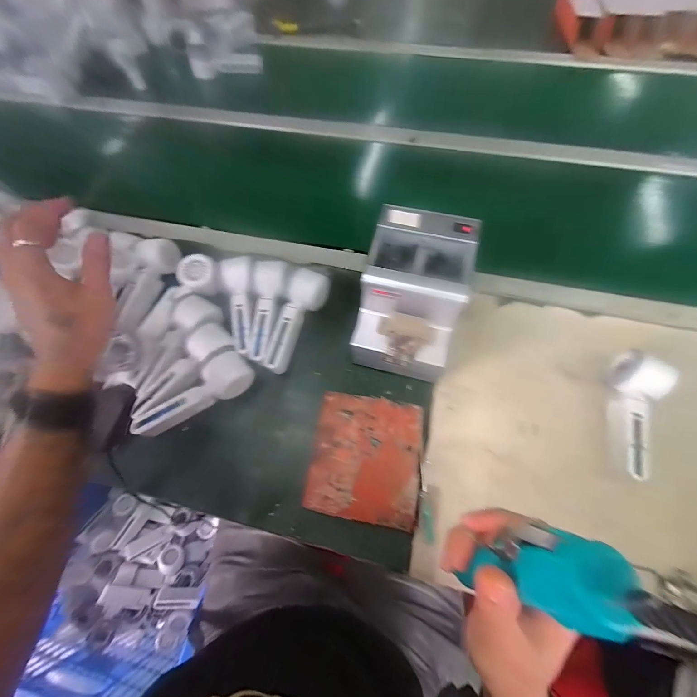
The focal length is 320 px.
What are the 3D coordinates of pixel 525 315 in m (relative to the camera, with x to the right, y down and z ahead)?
(0.270, -0.051, 0.483)

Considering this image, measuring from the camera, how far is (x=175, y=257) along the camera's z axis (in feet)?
1.66

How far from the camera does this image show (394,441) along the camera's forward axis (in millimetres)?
394

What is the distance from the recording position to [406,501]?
14.73 inches

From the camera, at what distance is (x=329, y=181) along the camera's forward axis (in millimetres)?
1077

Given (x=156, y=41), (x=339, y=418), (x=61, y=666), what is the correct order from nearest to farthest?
(x=339, y=418)
(x=61, y=666)
(x=156, y=41)

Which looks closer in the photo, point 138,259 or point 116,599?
point 138,259

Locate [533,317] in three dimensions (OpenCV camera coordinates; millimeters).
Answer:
(282, -48, 483)

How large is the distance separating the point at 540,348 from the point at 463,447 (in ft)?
0.65

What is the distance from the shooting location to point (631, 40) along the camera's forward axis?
741 millimetres

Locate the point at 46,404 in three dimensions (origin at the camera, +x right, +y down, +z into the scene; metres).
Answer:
(-0.266, 0.049, 0.275)

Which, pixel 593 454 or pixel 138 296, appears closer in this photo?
pixel 593 454

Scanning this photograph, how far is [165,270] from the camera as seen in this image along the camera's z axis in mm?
501

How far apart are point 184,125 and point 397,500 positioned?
32.51 inches

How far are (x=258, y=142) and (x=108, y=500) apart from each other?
1033 millimetres

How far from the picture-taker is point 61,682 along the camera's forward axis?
0.64 m

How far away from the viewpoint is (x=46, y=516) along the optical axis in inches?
11.80

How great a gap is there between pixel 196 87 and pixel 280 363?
94.0cm

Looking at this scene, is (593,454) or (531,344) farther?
(531,344)

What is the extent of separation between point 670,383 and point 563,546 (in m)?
0.37

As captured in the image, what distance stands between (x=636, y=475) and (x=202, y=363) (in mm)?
555

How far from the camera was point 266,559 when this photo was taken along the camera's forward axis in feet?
1.75

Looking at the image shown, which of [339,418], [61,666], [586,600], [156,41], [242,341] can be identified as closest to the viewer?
[586,600]
